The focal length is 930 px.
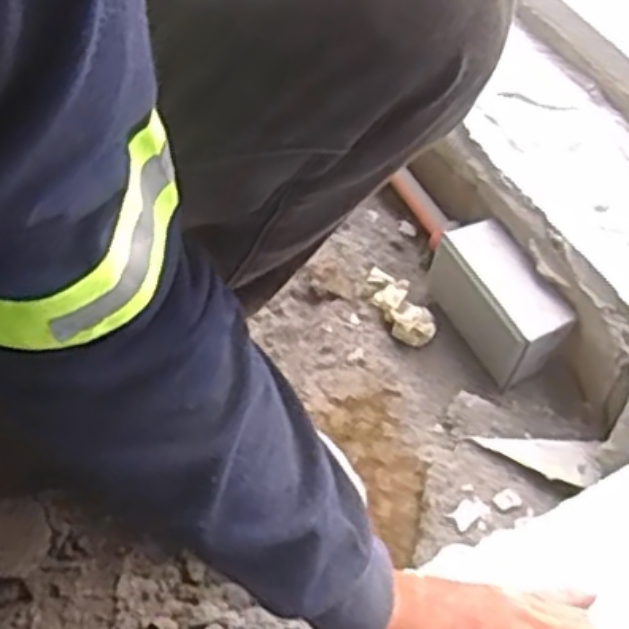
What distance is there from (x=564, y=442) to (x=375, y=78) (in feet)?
1.629

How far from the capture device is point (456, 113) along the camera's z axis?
1.210ft

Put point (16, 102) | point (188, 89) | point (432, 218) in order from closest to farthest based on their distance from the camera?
point (16, 102) → point (188, 89) → point (432, 218)

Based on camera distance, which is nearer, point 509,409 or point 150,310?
point 150,310

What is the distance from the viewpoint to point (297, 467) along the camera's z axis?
0.452 m

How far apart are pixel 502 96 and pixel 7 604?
583mm

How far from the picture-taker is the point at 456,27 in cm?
31.6

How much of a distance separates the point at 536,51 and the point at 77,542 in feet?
2.008

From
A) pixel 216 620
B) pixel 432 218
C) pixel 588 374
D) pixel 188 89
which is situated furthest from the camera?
pixel 432 218

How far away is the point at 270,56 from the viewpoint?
33.0 cm

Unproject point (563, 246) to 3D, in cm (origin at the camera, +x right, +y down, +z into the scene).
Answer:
(19.8, -5.7, 75.4)

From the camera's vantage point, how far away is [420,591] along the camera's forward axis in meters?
0.515

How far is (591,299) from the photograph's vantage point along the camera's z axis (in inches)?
29.24

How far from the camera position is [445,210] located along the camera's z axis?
863 mm

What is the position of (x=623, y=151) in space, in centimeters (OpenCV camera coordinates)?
(27.3, -14.6, 82.5)

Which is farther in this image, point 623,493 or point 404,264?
point 404,264

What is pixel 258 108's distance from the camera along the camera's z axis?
0.340 m

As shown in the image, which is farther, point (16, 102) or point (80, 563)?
point (80, 563)

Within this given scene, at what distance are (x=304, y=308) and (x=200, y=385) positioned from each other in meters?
0.435

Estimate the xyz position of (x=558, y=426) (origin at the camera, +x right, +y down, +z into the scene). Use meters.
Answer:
(0.194, 0.085, 0.776)

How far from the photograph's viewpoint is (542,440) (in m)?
0.757

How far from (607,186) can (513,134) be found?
0.297 ft

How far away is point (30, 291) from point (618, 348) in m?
0.550
